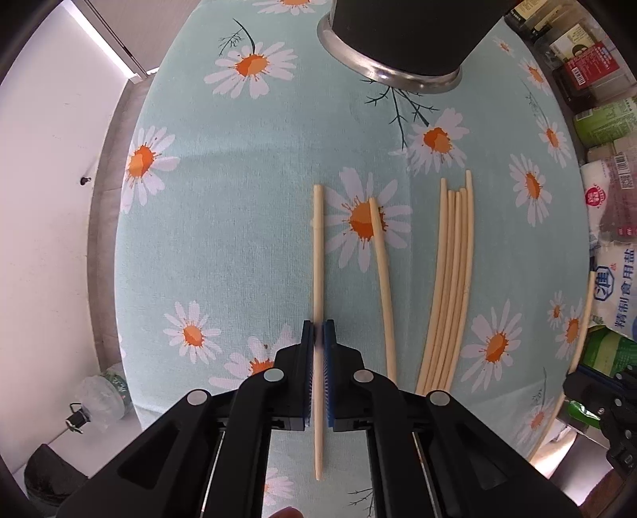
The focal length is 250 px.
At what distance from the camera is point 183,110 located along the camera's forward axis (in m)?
0.12

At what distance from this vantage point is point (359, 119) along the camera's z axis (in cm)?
12.7

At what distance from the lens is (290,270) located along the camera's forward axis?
127 mm

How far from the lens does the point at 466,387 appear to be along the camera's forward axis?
0.14 meters

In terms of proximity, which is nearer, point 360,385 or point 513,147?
point 360,385

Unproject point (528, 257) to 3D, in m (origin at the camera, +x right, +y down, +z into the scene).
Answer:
(0.159, -0.007, 0.139)

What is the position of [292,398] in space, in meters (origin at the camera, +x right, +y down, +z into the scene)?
(-0.009, 0.042, 0.070)

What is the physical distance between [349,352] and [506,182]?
16.4 cm

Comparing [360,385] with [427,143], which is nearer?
[360,385]

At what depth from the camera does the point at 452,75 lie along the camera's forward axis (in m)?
0.12

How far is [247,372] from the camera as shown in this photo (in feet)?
0.42

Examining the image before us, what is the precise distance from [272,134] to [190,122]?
57 millimetres

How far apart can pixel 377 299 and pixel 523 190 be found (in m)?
0.15

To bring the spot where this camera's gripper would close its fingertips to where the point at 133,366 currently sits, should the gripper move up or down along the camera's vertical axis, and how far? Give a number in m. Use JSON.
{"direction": "down", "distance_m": 0.034}

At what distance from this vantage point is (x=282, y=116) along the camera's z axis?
12.4 cm

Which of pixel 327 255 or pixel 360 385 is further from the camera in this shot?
pixel 327 255

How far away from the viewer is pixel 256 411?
2.37 inches

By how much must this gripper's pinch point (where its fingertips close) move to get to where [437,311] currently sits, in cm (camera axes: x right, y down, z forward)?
(6.9, -0.9, 0.1)

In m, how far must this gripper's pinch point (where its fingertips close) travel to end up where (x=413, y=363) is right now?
0.06

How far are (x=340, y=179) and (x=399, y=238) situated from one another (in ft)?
0.15

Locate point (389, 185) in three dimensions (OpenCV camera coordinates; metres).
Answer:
(0.039, -0.046, 0.129)

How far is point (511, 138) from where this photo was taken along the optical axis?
13.6cm

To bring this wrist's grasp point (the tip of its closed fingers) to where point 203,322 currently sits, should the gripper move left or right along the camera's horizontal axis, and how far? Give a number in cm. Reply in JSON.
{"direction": "left", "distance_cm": 6.5}

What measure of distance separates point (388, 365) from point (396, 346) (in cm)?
1.2

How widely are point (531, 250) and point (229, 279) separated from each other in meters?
0.21
